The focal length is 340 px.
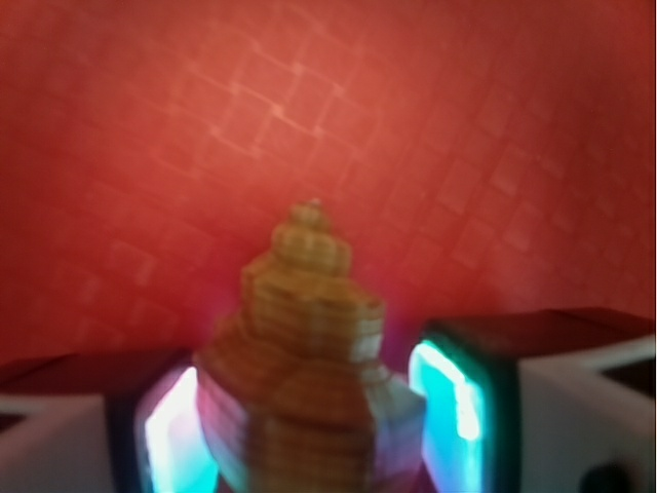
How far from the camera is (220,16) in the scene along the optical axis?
0.061 meters

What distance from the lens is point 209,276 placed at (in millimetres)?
66

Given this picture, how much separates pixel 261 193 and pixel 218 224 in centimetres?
1.0

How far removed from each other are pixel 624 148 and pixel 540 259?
0.113 feet

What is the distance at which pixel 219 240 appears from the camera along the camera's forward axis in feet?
0.216

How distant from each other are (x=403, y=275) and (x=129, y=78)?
0.066 m

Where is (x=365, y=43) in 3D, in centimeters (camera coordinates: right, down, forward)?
(1.0, -4.0, 6.4)

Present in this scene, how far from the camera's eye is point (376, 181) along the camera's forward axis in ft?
0.221

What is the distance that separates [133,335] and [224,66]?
0.055 m

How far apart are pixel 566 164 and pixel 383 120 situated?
0.141 feet

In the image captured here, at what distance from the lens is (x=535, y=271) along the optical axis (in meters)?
0.073

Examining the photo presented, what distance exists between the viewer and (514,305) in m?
0.073

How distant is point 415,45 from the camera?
0.214 ft

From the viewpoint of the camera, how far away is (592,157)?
0.071 m

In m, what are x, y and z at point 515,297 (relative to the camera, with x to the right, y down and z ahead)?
(0.045, 0.010, 0.073)

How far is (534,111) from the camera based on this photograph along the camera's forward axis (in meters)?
0.069

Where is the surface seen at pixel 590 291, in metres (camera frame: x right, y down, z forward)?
(0.066, 0.009, 0.075)
